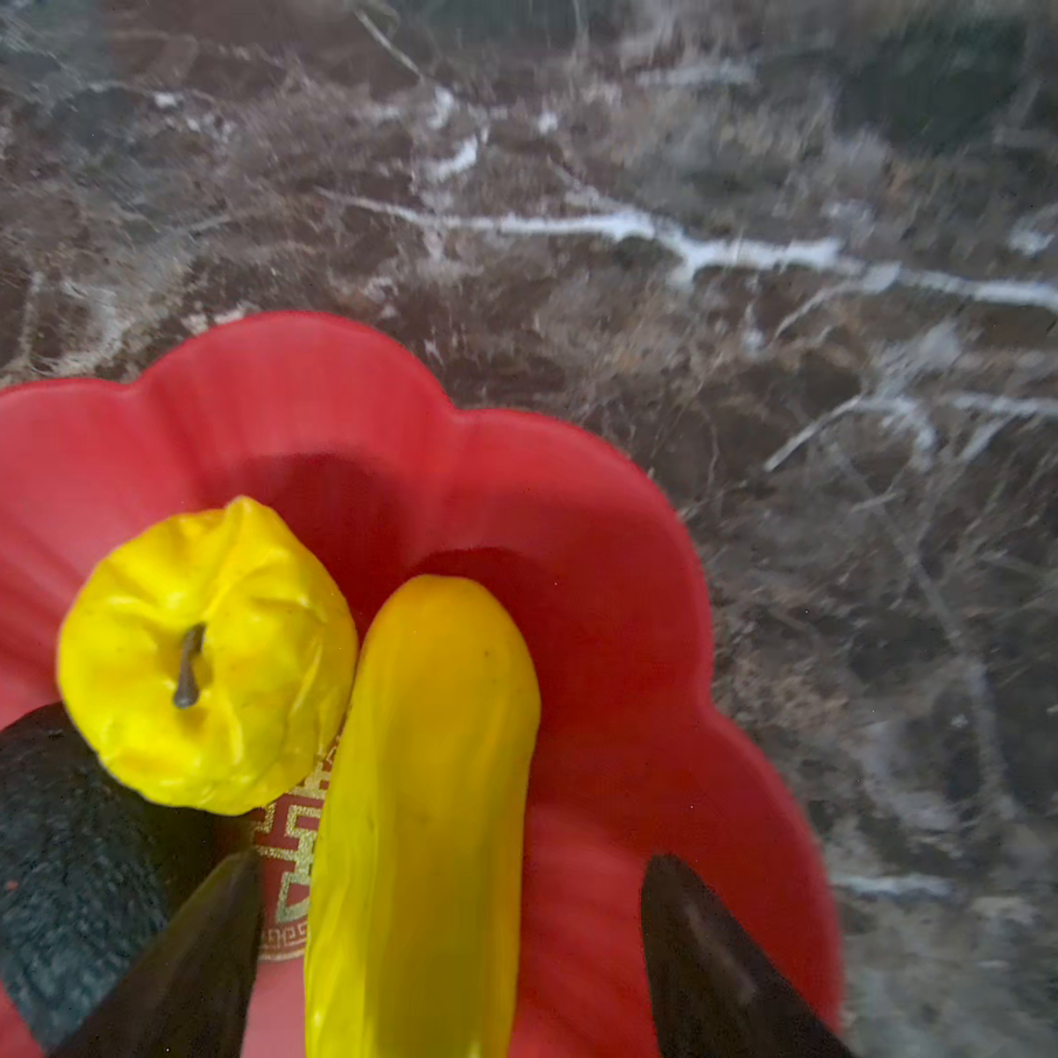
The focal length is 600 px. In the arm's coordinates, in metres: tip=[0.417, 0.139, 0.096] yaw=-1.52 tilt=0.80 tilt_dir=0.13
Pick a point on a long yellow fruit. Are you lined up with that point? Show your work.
Long yellow fruit: pixel (421, 828)
Where the gripper would land if lowered straight down: (452, 851)
Offset right in the image ≈ -0.006 m
Offset up in the image ≈ 0.004 m
Image right, in the arm's axes = (cos(yaw), sin(yaw)) = (cos(-1.52), sin(-1.52)) = (0.051, -0.999)
Image up, in the arm's axes = (-sin(yaw), cos(yaw)) = (0.999, 0.051)
Move = offset right × image right + offset up × image up = -0.006 × (0.051, -0.999) + 0.004 × (0.999, 0.051) = (0.004, 0.006) m
New position = tip + move = (0.417, 0.139) + (0.004, 0.006) = (0.421, 0.145) m
Distance to move = √(0.004² + 0.006²) = 0.007 m
Lined up (within 0.02 m)? 0.007 < 0.02, so yes
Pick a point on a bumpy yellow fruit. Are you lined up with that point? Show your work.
Bumpy yellow fruit: pixel (204, 659)
Where the gripper would land if lowered straight down: (452, 851)
Offset right in the image ≈ -0.051 m
Offset up in the image ≈ 0.036 m
Image right, in the arm's axes = (cos(yaw), sin(yaw)) = (cos(-1.52), sin(-1.52)) = (0.051, -0.999)
Image up, in the arm's axes = (-sin(yaw), cos(yaw)) = (0.999, 0.051)
Move = offset right × image right + offset up × image up = -0.051 × (0.051, -0.999) + 0.036 × (0.999, 0.051) = (0.033, 0.053) m
New position = tip + move = (0.417, 0.139) + (0.033, 0.053) = (0.450, 0.192) m
Distance to move = √(0.033² + 0.053²) = 0.062 m
Lined up (within 0.02 m)? 0.062 ≥ 0.02, so no
